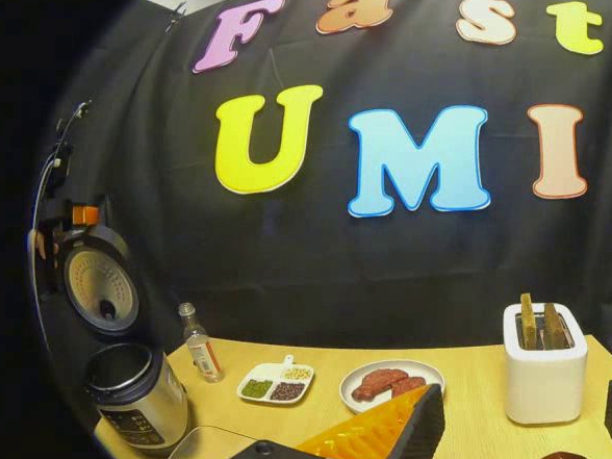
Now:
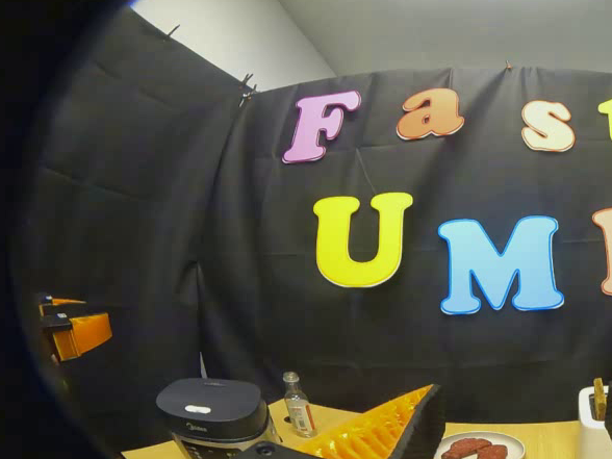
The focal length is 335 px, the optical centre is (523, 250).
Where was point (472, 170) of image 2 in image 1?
[394, 60]
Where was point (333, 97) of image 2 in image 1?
[256, 4]
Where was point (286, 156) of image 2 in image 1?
[197, 66]
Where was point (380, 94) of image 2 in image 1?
out of view
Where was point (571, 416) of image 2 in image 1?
[496, 339]
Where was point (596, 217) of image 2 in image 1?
[532, 111]
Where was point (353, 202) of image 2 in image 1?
[258, 100]
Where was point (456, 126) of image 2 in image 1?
[382, 18]
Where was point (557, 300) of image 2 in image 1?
[482, 199]
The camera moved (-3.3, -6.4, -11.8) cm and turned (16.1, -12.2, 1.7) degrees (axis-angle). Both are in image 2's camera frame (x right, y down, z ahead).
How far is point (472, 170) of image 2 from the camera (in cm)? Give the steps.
In image 1: (394, 60)
Lens distortion: too large to triangulate
Depth ≈ 109.7 cm
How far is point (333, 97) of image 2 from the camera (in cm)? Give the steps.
In image 1: (256, 4)
Lens distortion: too large to triangulate
Depth ≈ 107.2 cm
